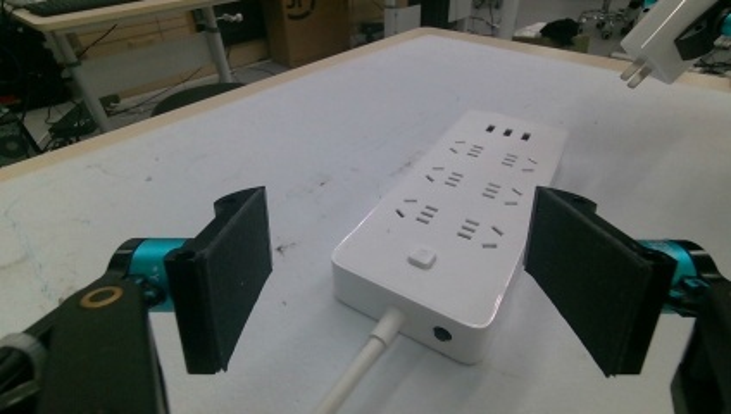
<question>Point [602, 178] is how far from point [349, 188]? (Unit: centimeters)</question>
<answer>about 20.2 centimeters</answer>
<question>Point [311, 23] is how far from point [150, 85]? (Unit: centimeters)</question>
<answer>about 107.4 centimeters</answer>
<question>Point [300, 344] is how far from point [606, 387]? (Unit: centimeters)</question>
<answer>about 14.5 centimeters</answer>
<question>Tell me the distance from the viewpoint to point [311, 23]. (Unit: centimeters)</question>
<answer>about 247.6 centimeters</answer>
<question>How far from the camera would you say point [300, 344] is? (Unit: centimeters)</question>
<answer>about 19.1 centimeters</answer>
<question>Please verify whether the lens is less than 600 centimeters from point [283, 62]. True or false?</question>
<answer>true</answer>
